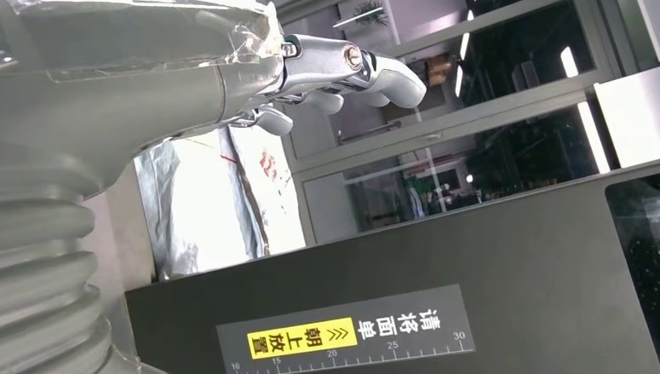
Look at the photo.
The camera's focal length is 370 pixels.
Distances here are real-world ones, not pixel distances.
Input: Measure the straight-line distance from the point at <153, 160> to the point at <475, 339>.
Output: 39.3 cm
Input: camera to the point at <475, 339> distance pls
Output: 25.3 cm
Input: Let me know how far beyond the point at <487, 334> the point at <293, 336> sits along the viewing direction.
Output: 4.5 cm
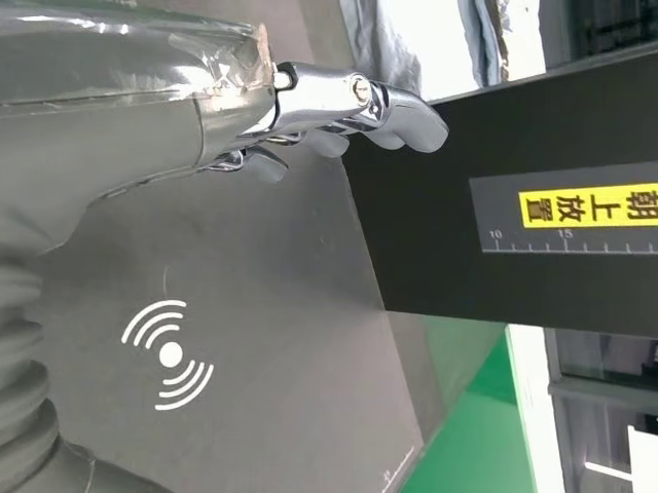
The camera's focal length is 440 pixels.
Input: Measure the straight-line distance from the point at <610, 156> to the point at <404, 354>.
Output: 23.1 cm
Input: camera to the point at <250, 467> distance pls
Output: 25.5 cm
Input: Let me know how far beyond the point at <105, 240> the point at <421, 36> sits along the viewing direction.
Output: 14.1 cm
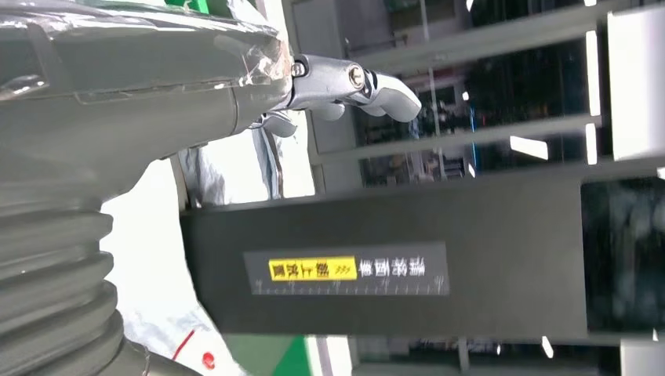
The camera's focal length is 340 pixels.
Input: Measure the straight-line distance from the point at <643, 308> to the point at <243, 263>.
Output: 35.6 cm
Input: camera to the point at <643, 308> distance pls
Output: 26.0 cm
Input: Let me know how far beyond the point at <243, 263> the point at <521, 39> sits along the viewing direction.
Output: 165.1 cm
